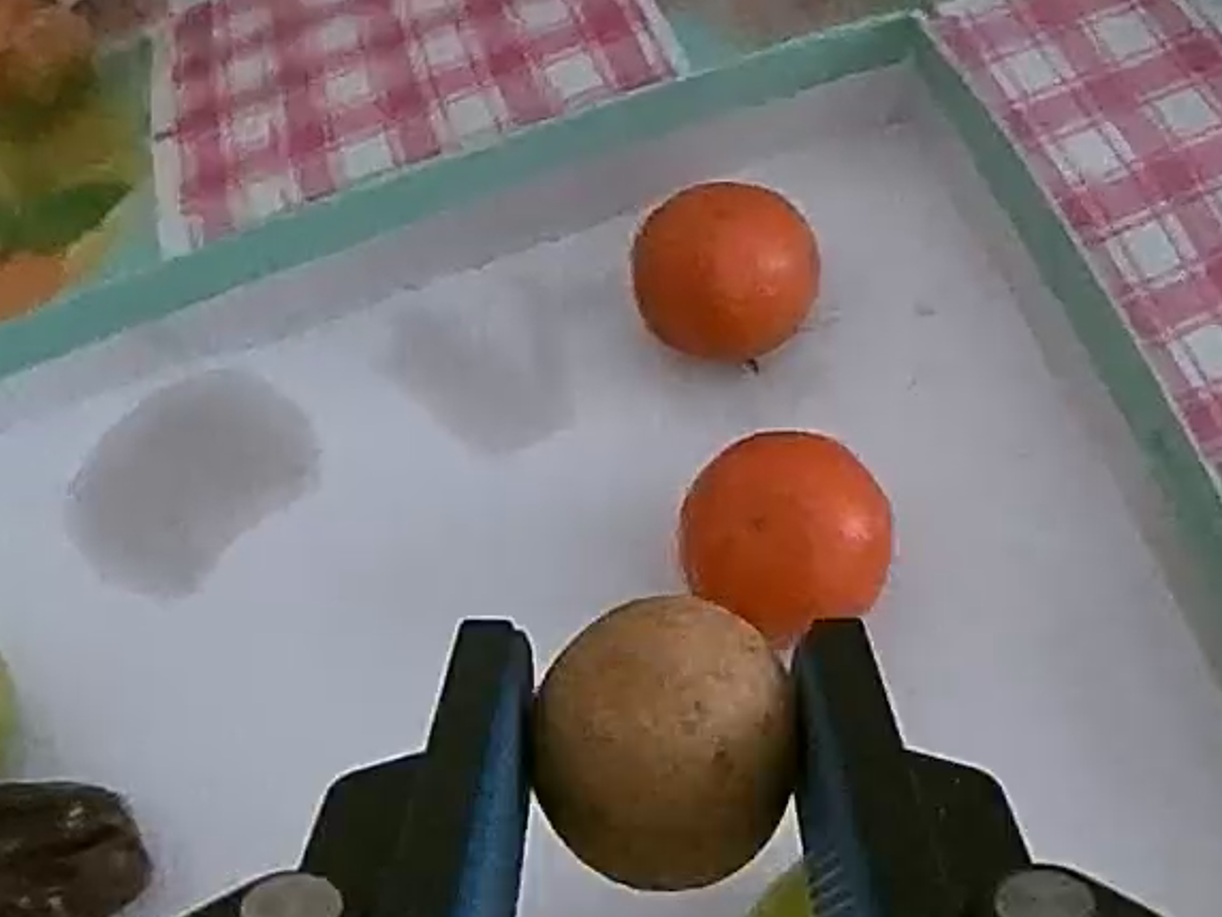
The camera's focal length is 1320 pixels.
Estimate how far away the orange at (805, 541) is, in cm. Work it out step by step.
Real size: about 3.4 cm
Edges: (699, 476), (881, 588)
Apparent size = sqrt((881 - 699)^2 + (588 - 476)^2) = 214 px
Depth = focal length * real size / apparent size = 1320 * 3.4 / 214 = 21.0 cm
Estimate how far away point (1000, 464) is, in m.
0.233
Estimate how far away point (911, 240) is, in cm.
26.2
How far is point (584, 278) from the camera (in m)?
0.270
